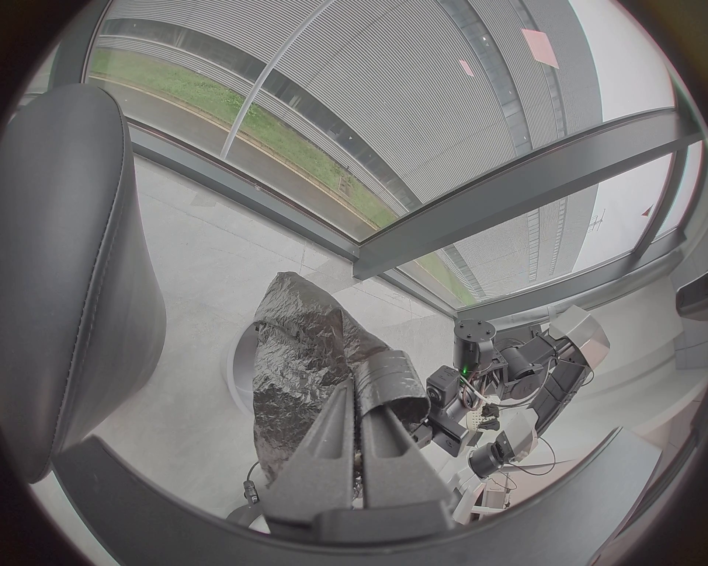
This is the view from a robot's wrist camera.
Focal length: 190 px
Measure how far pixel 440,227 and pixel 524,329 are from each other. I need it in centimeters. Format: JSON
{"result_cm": 168.8}
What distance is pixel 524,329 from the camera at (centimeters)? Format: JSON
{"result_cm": 141.6}
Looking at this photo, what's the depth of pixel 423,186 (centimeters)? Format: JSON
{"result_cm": 59.3}
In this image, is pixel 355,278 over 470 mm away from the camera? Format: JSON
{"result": true}
